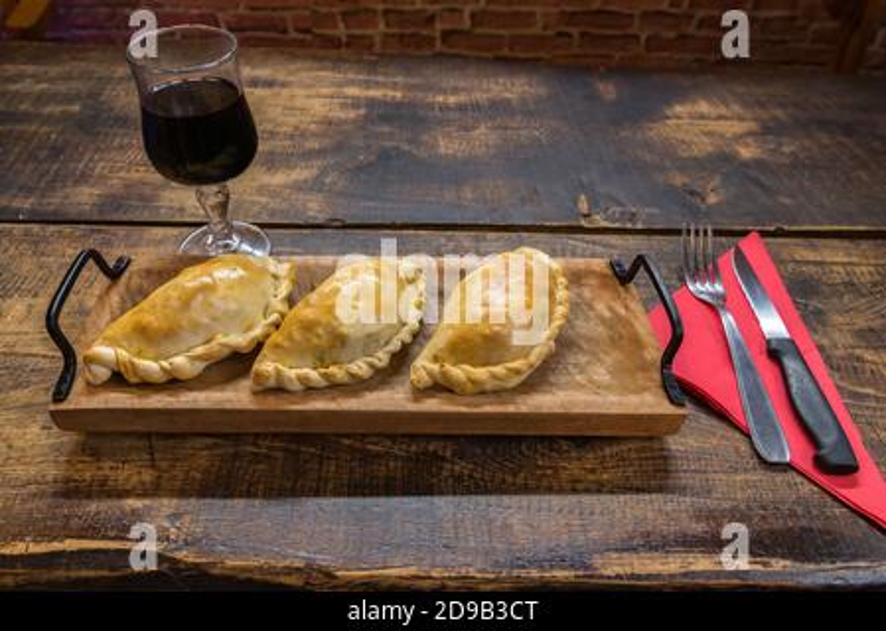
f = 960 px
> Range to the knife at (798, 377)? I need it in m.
0.581
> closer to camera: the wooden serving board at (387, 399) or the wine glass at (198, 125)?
wooden serving board
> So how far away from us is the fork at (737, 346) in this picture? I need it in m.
0.601
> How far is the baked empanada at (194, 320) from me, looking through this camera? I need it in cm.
56.3
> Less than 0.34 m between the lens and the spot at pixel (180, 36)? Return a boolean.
False
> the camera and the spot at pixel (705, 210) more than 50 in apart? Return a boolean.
False
